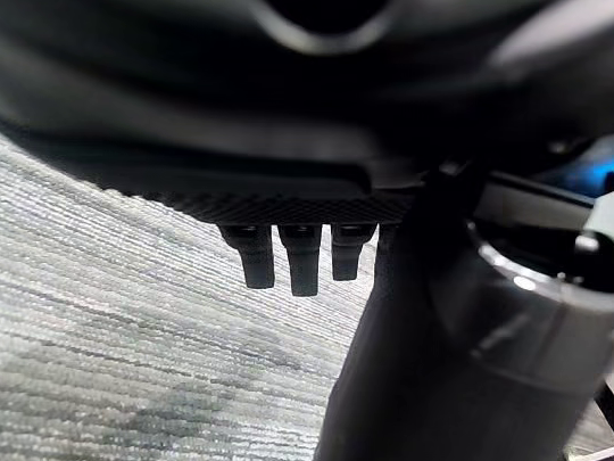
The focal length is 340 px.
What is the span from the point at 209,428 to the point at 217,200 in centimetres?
16.2

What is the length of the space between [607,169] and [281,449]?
8.69 inches

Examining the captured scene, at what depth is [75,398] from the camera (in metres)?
0.16

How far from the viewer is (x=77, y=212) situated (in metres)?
0.22

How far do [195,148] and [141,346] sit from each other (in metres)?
0.17

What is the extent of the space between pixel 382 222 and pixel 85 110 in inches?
2.40

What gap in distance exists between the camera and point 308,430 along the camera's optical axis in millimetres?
226

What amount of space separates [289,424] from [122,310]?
0.12m

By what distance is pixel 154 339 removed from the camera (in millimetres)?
200

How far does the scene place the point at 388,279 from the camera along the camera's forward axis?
0.204 ft

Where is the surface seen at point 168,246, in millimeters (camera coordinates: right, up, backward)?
(-95, -12, -247)

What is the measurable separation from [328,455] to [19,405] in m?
0.14

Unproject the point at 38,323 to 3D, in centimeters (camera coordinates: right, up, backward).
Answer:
(-12.6, -4.5, -17.1)

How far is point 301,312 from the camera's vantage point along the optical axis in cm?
29.0

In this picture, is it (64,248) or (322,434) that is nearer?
(322,434)

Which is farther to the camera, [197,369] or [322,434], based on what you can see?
[197,369]

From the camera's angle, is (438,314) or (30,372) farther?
(30,372)

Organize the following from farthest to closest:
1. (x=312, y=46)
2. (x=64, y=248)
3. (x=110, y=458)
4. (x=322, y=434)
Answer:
1. (x=64, y=248)
2. (x=110, y=458)
3. (x=322, y=434)
4. (x=312, y=46)

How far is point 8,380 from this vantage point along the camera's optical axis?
5.92 inches

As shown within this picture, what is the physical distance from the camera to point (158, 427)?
0.17 meters

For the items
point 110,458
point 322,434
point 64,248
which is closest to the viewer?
point 322,434

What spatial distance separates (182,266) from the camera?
244mm

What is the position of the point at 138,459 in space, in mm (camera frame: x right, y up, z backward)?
(-79, -107, -160)
